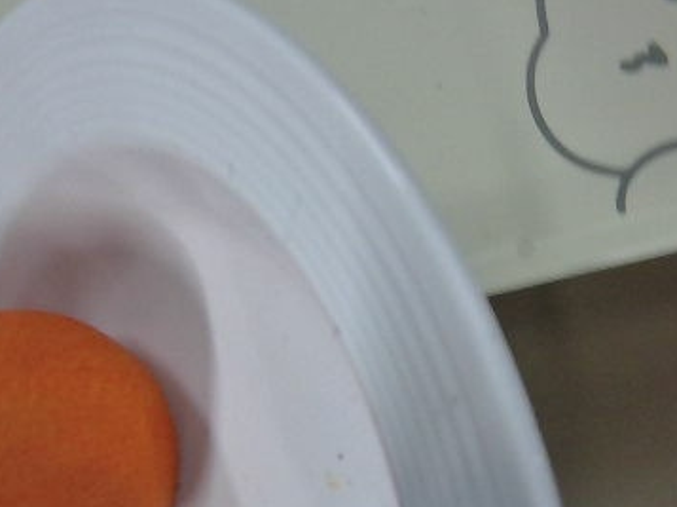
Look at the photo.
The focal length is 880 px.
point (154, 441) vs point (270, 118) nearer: Point (270, 118)
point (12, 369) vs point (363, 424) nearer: Point (363, 424)
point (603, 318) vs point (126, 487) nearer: Point (126, 487)
